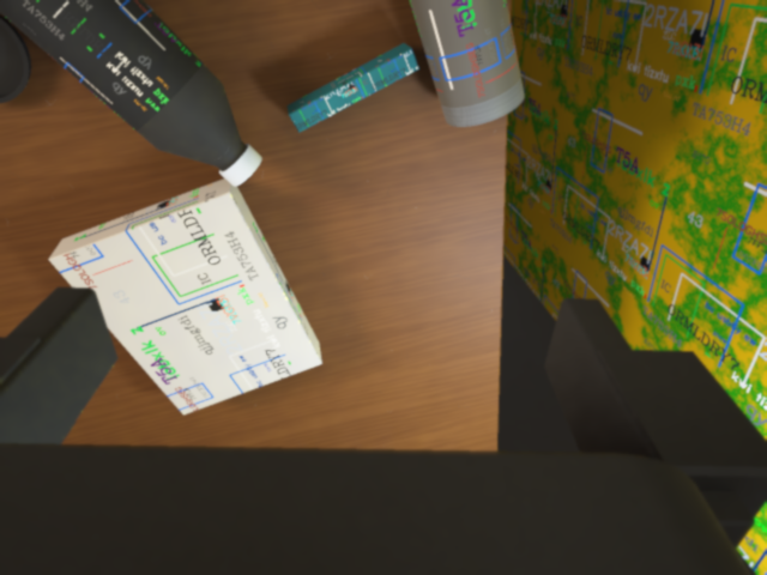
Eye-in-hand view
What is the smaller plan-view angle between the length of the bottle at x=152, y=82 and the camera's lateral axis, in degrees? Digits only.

53

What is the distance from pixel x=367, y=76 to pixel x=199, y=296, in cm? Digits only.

22.2

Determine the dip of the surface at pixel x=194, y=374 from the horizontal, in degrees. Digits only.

0

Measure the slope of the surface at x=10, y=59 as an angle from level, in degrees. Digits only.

0

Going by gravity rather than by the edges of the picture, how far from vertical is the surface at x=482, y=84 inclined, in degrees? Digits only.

79

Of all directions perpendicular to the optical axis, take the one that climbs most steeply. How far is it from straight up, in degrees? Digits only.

54

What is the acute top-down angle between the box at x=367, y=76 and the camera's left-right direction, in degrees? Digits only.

24

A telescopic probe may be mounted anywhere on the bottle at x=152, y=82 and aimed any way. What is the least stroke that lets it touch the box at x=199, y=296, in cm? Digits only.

0.6

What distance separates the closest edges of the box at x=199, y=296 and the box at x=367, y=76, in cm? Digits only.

6.8

